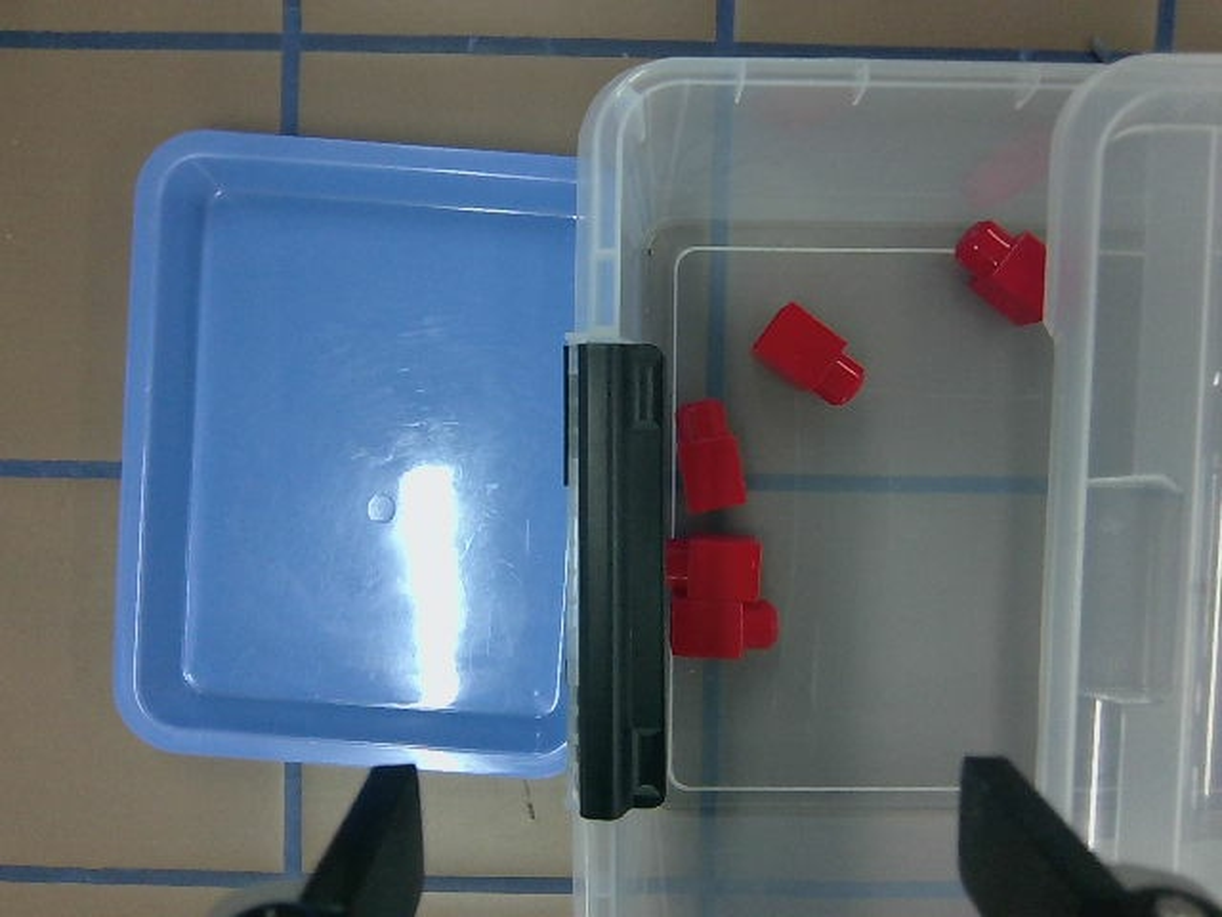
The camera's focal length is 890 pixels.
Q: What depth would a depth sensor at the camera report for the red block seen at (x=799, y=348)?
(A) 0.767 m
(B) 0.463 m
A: B
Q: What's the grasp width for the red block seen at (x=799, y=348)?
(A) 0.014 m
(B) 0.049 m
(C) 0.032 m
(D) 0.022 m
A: C
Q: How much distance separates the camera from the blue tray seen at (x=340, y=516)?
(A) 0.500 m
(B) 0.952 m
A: A
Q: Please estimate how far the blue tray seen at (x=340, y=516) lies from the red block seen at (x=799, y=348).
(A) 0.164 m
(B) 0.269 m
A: B
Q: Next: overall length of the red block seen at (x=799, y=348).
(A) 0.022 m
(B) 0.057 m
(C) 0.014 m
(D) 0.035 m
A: B
